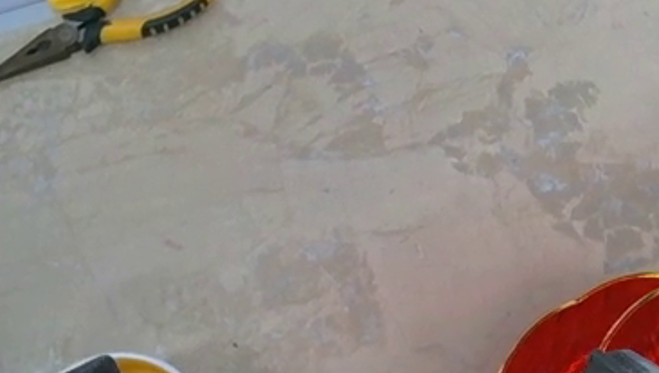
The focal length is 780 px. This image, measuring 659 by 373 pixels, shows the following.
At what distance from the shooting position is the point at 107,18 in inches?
21.98

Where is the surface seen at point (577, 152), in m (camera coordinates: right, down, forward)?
(0.175, -0.024, 0.534)

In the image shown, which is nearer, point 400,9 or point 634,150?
point 634,150

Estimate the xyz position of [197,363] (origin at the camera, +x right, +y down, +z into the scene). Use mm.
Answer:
(-80, 108, 477)

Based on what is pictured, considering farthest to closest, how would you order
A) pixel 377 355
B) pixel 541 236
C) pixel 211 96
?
pixel 211 96 > pixel 541 236 > pixel 377 355

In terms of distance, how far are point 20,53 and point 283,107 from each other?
0.584 ft

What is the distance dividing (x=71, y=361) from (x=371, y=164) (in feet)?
0.74

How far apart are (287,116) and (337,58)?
0.06 m

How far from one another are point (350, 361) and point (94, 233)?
0.18 meters

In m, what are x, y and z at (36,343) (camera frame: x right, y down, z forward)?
(-0.176, 0.095, 0.481)

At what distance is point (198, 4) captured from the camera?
56.5 centimetres

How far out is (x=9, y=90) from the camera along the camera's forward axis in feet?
1.79

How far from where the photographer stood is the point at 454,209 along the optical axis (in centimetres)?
51.7

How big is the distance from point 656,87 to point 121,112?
38.1 centimetres

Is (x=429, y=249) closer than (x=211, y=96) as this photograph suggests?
Yes

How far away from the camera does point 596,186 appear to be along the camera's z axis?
52.5 cm

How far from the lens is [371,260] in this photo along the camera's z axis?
50.3cm

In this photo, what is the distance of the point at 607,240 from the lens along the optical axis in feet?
1.68

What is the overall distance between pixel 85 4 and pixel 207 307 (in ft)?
0.77

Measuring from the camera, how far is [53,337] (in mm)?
482

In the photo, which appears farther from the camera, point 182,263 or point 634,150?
point 634,150

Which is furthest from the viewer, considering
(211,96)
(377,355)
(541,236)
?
(211,96)

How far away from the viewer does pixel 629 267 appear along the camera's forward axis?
50.3cm
